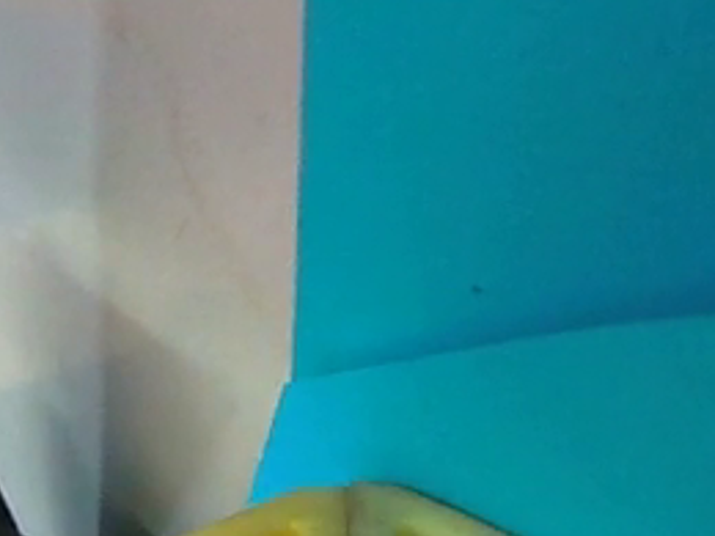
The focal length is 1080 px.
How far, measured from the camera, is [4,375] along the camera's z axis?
23.2cm

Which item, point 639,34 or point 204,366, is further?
point 204,366

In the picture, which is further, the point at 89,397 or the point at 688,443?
the point at 89,397

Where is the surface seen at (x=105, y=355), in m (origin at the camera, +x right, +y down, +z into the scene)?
(-0.041, 0.014, 0.177)

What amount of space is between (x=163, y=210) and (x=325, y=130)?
2.21 inches

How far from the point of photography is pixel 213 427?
14.7 centimetres

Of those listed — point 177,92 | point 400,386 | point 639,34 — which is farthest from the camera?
point 177,92

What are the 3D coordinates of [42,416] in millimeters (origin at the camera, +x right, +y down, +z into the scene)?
(-62, 29, 215)

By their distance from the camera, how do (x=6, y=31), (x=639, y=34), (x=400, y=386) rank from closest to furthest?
(x=639, y=34)
(x=400, y=386)
(x=6, y=31)

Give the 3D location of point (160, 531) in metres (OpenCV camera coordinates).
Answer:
(-0.031, 0.041, 0.173)

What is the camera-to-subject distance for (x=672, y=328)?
0.232 ft

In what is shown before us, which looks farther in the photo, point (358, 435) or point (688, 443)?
point (358, 435)

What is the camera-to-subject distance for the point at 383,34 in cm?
8.6

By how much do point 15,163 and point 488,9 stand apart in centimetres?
13.6

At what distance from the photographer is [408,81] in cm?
8.5

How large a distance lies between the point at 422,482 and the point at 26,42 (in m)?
0.118

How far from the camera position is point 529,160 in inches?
3.10

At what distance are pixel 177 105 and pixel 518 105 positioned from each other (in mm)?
66

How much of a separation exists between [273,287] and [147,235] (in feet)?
0.110

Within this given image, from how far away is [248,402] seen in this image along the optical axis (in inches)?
5.39

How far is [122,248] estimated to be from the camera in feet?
0.523

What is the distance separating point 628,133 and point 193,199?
75 millimetres

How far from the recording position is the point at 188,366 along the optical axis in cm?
15.0
